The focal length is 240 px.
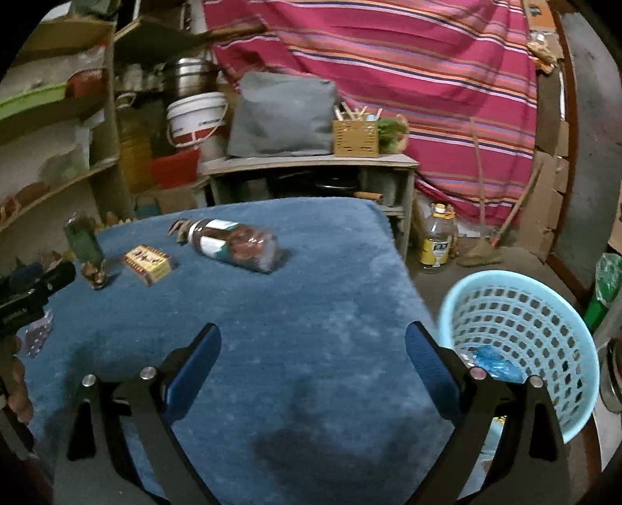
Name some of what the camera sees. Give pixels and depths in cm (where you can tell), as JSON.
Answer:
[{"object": "blue wrapper", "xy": [494, 363], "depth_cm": 26.8}, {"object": "plastic bottle", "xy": [437, 241], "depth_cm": 100.2}, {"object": "light blue basket", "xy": [525, 342]}, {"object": "jar", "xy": [233, 245], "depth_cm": 29.9}]

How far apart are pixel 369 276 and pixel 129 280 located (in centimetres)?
36.6

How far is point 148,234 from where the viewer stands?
429mm

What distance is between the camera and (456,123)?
96.0cm

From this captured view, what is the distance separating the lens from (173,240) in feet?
1.316

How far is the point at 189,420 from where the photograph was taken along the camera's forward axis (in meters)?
0.134

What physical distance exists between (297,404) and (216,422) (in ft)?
0.211

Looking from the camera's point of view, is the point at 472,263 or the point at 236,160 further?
the point at 472,263

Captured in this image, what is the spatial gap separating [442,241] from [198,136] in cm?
121.1

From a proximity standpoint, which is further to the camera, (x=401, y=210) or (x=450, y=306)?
(x=401, y=210)

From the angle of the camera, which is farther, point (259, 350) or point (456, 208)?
point (456, 208)

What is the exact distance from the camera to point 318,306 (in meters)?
0.243

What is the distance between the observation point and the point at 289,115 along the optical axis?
754 millimetres

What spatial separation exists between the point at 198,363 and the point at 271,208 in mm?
418

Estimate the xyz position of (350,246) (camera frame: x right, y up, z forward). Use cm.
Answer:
(5.4, 1.2, 33.3)

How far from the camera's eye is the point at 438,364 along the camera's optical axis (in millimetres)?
72

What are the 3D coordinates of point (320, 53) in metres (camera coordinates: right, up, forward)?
(0.041, 0.942, 0.826)

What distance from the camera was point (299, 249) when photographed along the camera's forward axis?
0.341 meters
